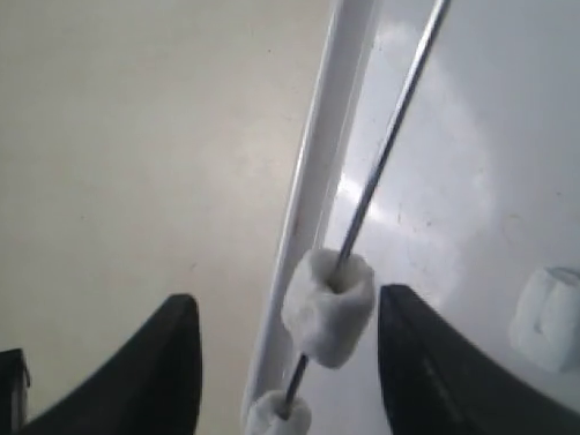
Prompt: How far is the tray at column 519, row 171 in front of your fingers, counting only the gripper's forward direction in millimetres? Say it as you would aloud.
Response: eighty-two millimetres

